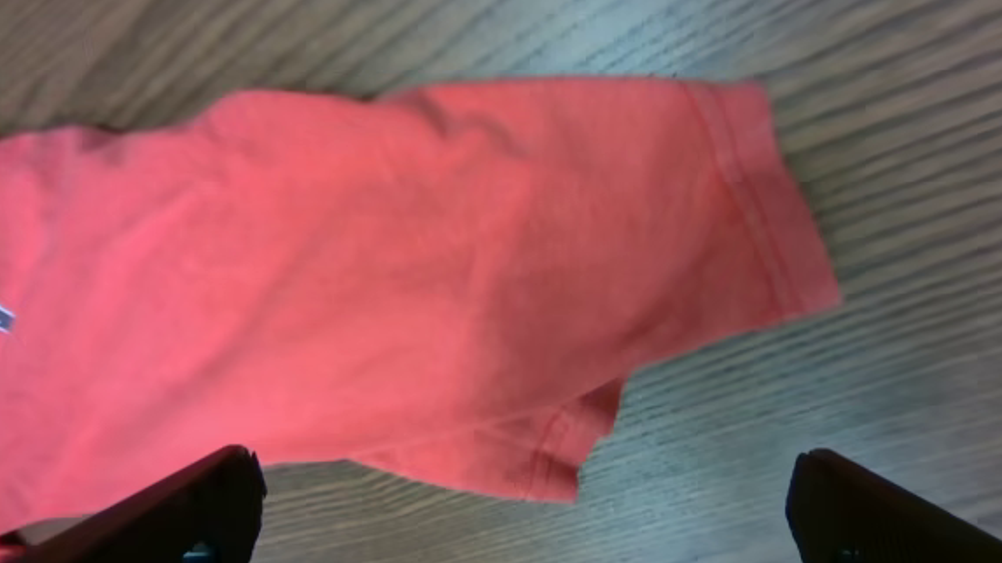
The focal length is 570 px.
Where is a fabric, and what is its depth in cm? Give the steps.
Pixel: (313, 278)
Edge pixels: (371, 103), (410, 477)
Apparent size = sqrt((410 - 371)**2 + (477 - 103)**2) = 376 px
Real size ~ 15.2 cm
Depth = focal length * real size / apparent size = 570 * 15.2 / 376 = 23.0 cm
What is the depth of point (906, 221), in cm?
17.1
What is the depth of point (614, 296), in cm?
19.9
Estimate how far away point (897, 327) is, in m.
0.180
